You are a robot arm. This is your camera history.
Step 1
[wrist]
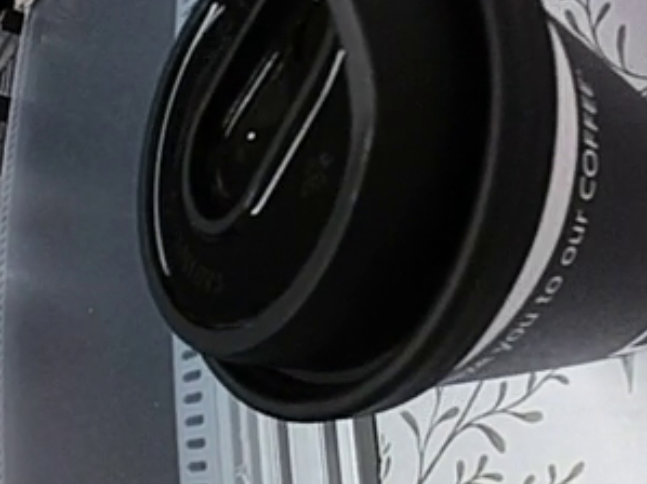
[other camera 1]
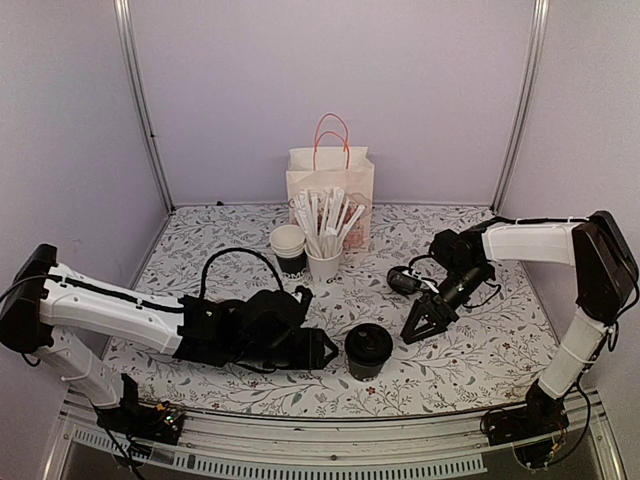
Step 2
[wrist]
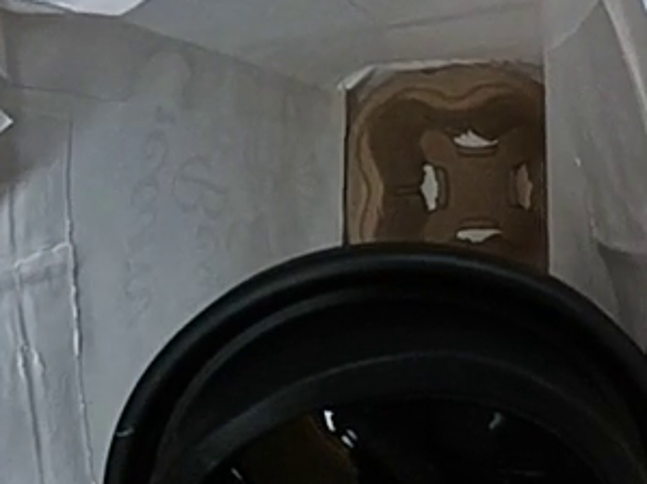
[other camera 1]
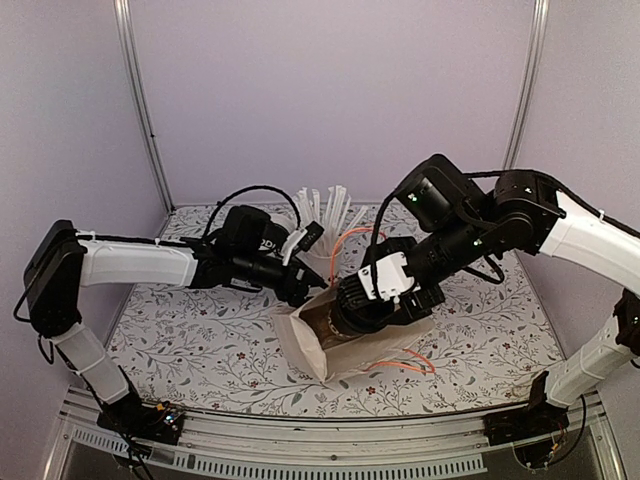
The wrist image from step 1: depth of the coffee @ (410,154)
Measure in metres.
0.087
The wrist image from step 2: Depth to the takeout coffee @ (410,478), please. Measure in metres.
0.086
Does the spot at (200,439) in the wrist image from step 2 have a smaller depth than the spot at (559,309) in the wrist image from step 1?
Yes
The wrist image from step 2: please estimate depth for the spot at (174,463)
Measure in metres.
0.084
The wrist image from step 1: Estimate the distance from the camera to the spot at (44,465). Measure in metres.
0.502
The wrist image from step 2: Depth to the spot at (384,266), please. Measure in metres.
0.094
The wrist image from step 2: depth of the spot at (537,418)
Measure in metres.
0.080
